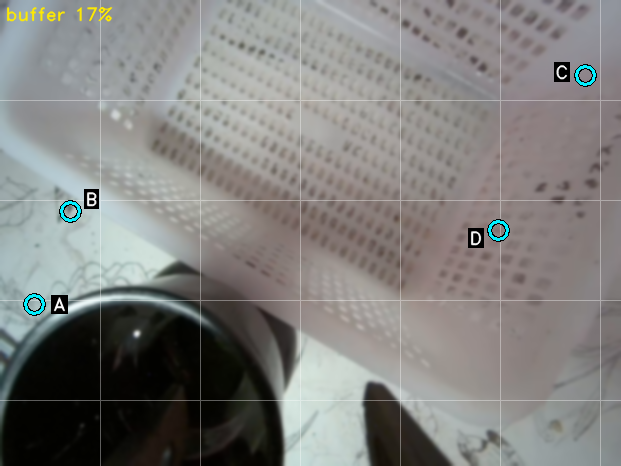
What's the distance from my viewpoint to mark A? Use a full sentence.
Looking through the camera, mark A is about 9.6 inches away.
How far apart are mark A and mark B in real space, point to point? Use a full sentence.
Between mark A and mark B, the distance is 3.5 inches.
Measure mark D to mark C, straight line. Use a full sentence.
The real-world distance between mark D and mark C is approximately 4.4 inches.
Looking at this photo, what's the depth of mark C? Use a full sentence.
Judging by eye, mark C is 8.8 inches from the camera.
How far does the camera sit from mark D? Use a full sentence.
Mark D has a depth from the camera of 9.2 inches.
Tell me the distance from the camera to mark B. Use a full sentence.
Mark B appears at a camera distance of 9.9 inches.
